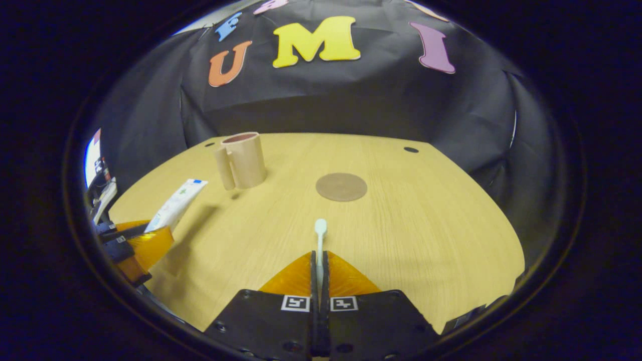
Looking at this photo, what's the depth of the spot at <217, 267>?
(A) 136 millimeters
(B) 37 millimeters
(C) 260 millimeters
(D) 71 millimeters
A
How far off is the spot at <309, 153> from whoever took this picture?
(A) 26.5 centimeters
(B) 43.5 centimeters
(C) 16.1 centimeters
B
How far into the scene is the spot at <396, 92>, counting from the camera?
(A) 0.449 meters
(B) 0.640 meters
A
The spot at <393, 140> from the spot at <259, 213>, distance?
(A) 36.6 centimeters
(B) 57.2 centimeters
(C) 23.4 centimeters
B
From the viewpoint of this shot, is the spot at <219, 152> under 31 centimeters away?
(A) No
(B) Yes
B
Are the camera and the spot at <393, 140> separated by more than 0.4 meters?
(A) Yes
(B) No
A
